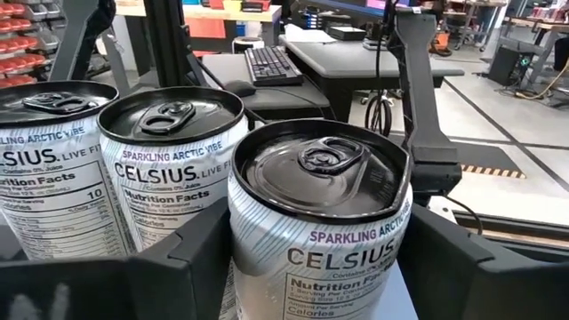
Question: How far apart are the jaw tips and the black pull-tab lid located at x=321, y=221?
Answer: 3.9cm

